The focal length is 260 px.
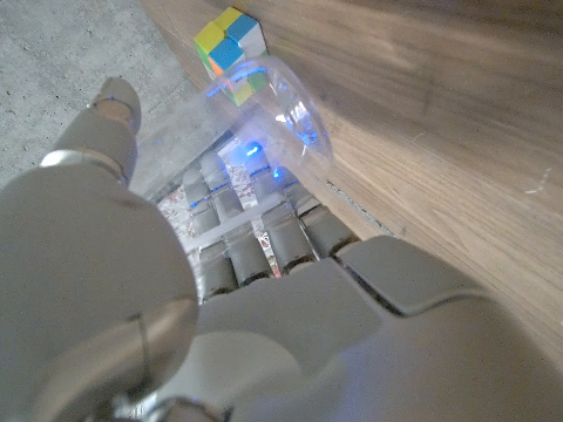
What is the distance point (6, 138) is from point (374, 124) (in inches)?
34.40

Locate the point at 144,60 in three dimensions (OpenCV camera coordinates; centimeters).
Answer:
(-38.9, -39.3, 71.2)

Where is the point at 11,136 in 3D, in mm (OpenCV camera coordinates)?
(-694, -177, 600)

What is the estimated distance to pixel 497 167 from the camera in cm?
14.2

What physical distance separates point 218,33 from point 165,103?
67.8 cm

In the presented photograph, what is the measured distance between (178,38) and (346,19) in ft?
1.66

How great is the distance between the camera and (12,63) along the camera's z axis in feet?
1.76

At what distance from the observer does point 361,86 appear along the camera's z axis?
0.18 metres

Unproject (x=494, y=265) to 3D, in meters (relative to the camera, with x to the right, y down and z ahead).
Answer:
(0.144, 0.035, 0.198)

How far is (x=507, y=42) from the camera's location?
0.341 ft

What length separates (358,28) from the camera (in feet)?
0.49

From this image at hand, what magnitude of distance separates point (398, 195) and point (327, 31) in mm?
133

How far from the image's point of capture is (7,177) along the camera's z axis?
64.0cm

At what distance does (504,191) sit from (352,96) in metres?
0.10

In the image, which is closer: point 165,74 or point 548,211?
point 548,211

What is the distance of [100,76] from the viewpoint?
663 millimetres

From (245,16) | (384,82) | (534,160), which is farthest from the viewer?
(245,16)

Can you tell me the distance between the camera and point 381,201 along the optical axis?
0.27m

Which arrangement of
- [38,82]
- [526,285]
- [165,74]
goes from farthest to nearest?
[165,74] > [38,82] > [526,285]

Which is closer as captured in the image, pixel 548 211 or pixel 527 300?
pixel 548 211

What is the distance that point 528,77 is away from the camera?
0.349 ft

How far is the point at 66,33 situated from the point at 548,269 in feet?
2.88
